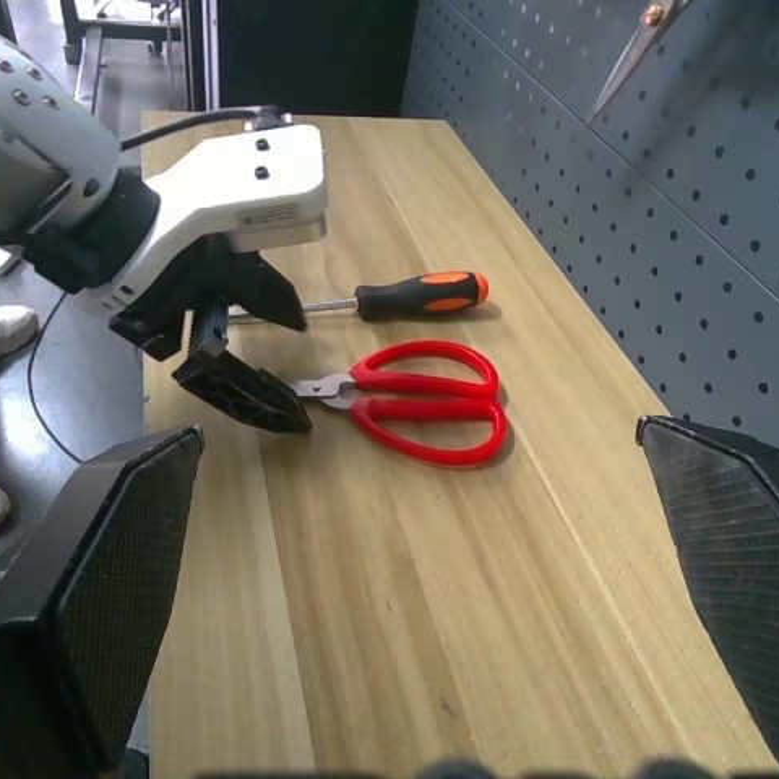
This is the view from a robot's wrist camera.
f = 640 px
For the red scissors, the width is 0.093 meters.
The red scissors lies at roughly 0.344 meters from the camera.
